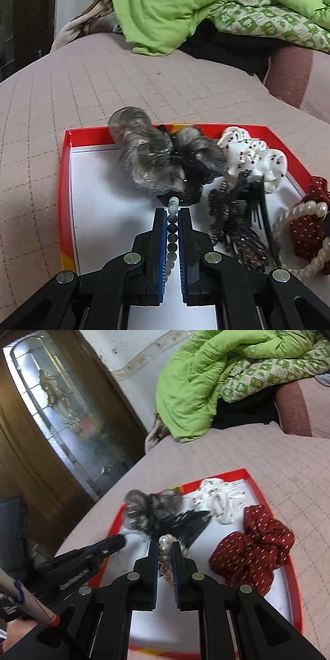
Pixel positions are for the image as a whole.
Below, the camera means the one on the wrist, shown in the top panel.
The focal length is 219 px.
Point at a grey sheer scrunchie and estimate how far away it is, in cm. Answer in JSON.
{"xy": [142, 152], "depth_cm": 15.7}
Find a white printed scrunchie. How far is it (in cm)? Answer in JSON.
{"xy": [253, 155], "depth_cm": 21.8}
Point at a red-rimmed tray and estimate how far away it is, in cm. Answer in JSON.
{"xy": [63, 205], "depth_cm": 14.6}
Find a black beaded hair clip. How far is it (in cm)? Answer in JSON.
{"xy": [231, 223], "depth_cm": 15.6}
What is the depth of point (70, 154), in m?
0.202
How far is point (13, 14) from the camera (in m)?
0.487
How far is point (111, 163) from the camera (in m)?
0.210
